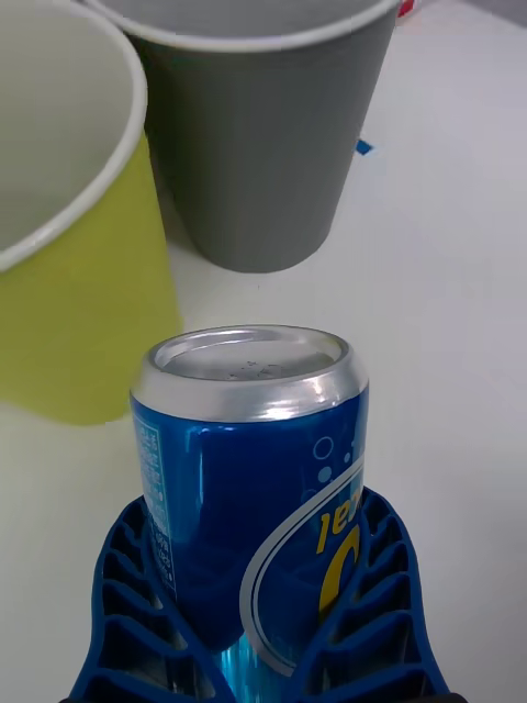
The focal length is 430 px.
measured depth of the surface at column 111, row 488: 0.337 meters
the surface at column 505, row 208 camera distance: 0.436 meters
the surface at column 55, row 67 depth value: 0.244 meters
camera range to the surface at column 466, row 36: 0.559 meters
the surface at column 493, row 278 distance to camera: 0.401 meters
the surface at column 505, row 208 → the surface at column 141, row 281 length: 0.384 meters
